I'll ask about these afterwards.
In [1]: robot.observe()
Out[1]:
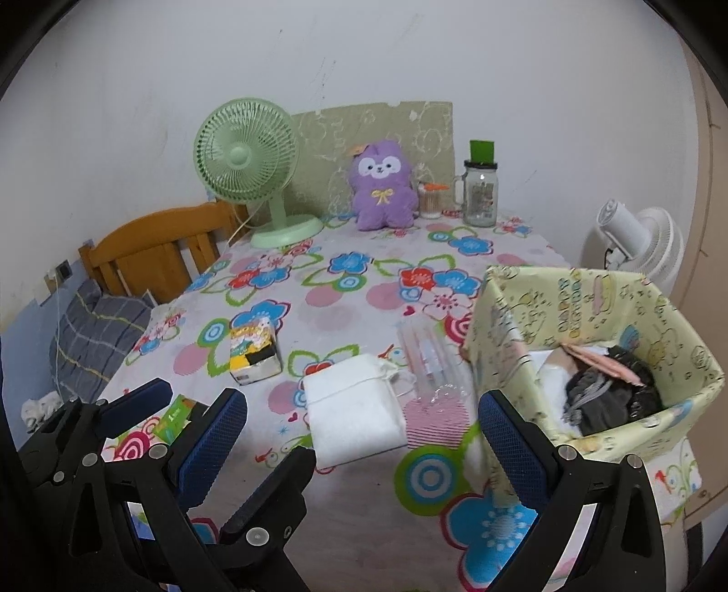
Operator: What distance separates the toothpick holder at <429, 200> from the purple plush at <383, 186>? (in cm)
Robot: around 11.6 cm
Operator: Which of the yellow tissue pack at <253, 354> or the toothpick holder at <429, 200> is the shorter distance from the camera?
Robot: the yellow tissue pack
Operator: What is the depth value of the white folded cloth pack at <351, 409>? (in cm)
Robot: around 20.3 cm
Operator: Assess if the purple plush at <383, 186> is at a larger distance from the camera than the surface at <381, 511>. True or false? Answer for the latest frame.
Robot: true
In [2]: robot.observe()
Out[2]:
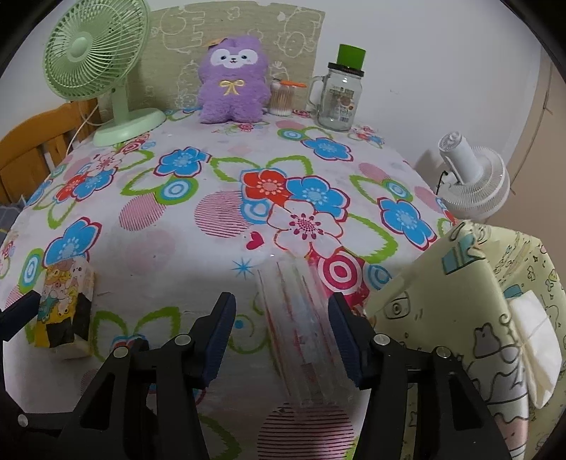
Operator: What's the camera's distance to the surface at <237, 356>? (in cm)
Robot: around 11.7 cm
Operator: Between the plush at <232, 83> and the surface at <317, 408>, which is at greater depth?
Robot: the plush at <232, 83>
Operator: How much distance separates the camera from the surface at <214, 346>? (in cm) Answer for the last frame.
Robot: around 7.8 cm
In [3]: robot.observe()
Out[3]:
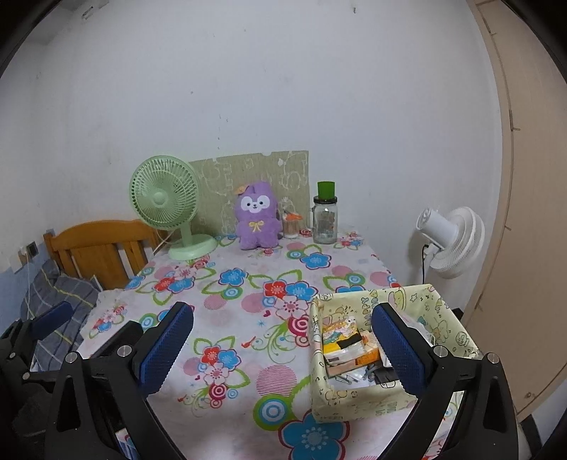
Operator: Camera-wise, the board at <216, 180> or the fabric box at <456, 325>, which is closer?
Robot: the fabric box
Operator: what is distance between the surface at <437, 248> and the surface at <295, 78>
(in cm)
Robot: around 79.5 cm
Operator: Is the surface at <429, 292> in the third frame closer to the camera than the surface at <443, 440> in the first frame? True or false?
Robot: false
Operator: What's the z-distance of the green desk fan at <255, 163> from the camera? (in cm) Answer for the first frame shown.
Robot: around 43.0 cm
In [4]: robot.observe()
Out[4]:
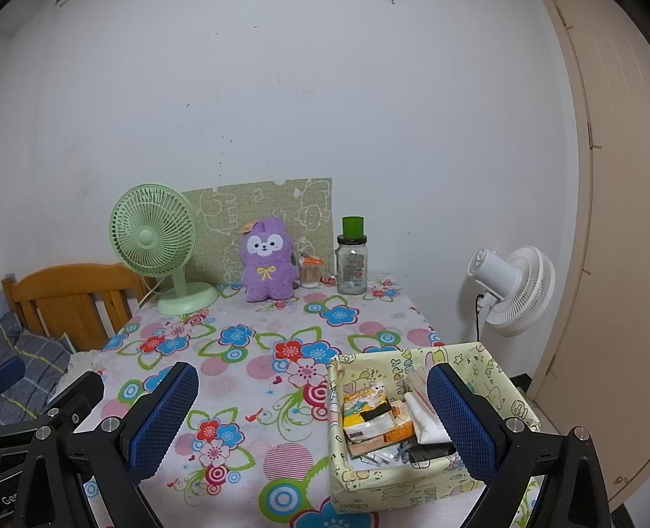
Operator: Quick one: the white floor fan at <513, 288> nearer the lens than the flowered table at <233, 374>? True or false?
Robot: false
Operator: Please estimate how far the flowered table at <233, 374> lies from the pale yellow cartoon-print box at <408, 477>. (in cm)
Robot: around 33.5 cm
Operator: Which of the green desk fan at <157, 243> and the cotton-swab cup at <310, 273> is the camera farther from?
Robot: the cotton-swab cup
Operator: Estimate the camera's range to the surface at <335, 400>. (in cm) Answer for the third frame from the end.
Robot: around 10.4 cm
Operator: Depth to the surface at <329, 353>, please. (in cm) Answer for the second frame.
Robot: around 12.5 cm
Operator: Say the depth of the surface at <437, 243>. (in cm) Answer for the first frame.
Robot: around 49.1 cm
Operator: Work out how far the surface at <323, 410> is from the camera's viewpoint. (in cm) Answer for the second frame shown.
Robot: around 10.0 cm
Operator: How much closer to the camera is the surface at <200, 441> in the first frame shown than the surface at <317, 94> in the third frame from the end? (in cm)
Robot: 34.4 cm
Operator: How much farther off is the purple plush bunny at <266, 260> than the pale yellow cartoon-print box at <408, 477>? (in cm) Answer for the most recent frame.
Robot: around 51.4 cm
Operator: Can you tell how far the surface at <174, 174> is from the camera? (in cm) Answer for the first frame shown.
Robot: around 63.8 cm
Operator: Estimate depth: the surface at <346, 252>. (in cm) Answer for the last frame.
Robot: around 66.3 cm
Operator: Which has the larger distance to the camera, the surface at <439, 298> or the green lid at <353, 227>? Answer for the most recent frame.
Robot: the surface at <439, 298>
